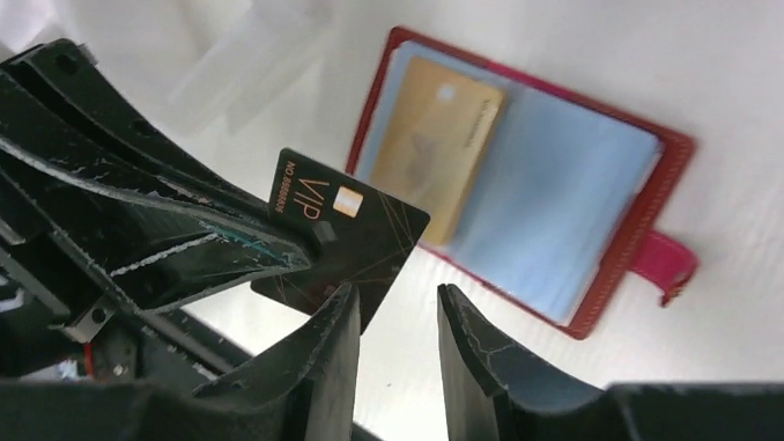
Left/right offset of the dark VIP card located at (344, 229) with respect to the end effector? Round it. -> left 2 centimeters
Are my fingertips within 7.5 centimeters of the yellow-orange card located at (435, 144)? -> no
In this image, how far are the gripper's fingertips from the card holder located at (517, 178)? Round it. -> ~11 centimeters
